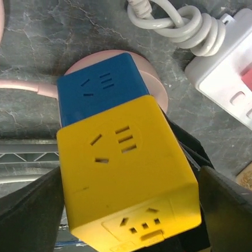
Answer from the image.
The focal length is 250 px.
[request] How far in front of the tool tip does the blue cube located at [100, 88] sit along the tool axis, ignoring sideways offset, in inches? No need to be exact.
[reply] 2
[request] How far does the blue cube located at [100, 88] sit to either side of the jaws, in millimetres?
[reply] left by 20
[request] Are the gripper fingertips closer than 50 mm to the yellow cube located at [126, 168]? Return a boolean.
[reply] true
